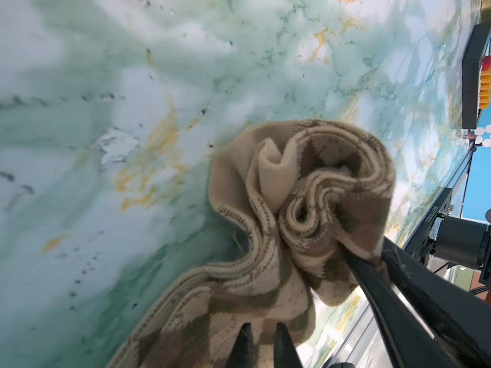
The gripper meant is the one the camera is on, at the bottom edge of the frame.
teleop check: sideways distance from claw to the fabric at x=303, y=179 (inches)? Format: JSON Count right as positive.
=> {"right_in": 0.7}
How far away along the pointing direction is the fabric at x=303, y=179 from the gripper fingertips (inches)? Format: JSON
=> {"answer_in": 0.9}
